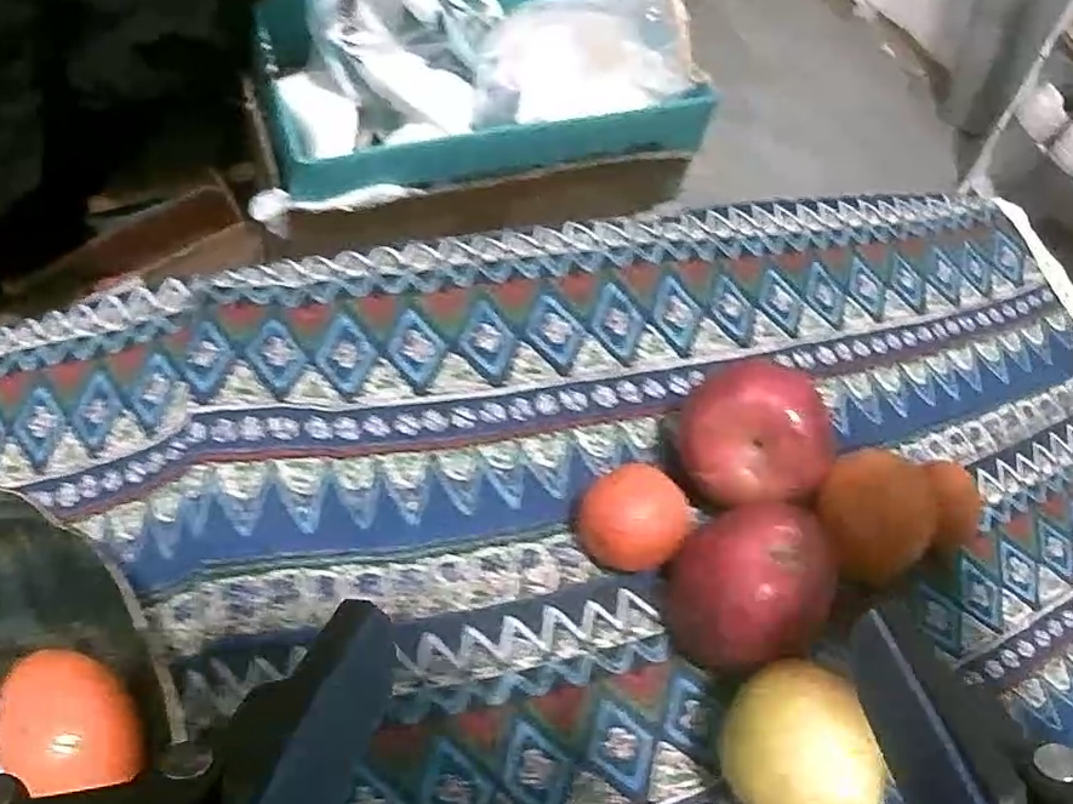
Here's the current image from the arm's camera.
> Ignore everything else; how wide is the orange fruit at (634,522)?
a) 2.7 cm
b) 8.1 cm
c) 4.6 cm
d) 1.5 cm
c) 4.6 cm
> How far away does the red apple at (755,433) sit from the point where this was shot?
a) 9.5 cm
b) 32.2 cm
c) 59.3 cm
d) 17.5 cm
b) 32.2 cm
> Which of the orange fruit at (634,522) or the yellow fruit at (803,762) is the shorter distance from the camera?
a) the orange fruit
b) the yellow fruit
b) the yellow fruit
